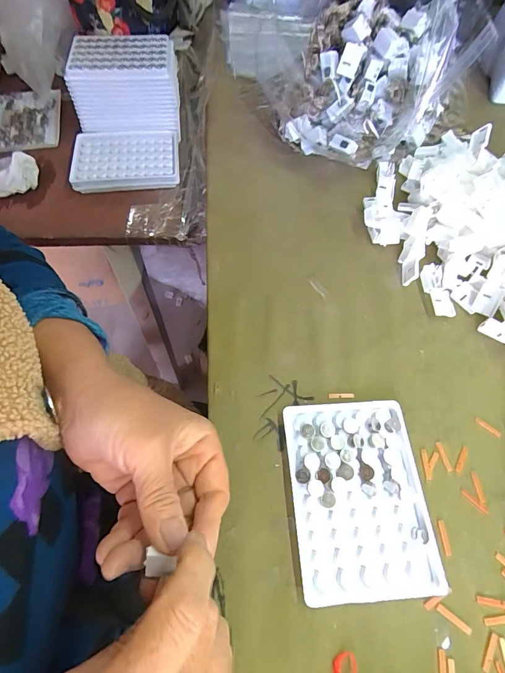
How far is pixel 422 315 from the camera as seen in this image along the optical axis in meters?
0.34

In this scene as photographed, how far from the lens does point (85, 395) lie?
220mm

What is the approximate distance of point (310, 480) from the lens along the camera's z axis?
26.5 cm

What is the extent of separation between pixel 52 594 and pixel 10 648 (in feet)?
0.14

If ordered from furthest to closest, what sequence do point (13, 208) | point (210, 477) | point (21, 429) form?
point (13, 208)
point (210, 477)
point (21, 429)

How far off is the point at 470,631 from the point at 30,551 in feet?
0.91

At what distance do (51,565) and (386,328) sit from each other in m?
0.31

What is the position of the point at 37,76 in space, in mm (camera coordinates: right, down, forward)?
(-299, -362, 510)

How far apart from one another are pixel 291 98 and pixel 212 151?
0.342ft

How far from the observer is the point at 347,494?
0.27 m

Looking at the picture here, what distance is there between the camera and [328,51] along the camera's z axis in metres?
0.38

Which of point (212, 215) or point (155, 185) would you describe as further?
point (155, 185)

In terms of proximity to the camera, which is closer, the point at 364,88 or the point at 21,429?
the point at 21,429

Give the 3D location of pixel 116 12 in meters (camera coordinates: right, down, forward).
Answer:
(-0.191, -0.453, 0.512)

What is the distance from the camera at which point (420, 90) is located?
374mm

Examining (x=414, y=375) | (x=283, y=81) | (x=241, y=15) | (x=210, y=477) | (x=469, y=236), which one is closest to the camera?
(x=210, y=477)

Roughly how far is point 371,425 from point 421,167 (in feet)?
0.91

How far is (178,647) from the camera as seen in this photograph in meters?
0.13

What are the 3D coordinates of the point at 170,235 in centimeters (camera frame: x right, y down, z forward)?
(-9.6, -11.9, 43.0)

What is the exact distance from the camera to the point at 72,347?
248 mm

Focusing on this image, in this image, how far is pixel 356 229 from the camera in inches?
15.33

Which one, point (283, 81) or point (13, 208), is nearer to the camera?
point (283, 81)

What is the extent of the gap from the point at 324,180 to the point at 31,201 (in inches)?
14.00
